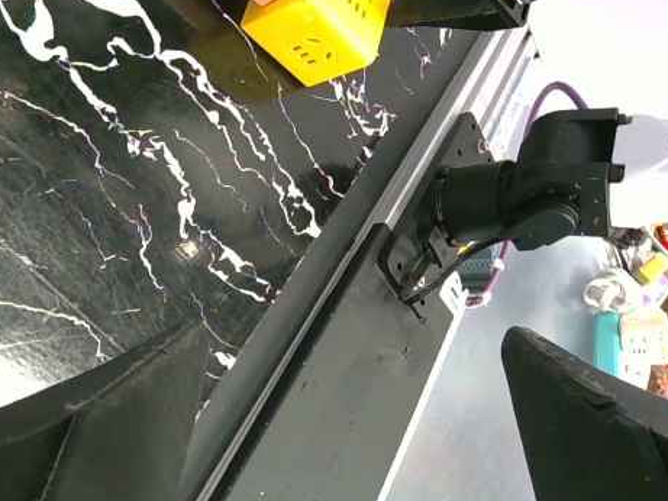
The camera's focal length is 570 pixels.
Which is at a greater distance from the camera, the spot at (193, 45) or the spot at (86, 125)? spot at (193, 45)
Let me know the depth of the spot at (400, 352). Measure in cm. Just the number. 42.7
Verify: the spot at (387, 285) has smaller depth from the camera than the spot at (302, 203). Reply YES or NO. NO
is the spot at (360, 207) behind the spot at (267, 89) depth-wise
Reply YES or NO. YES
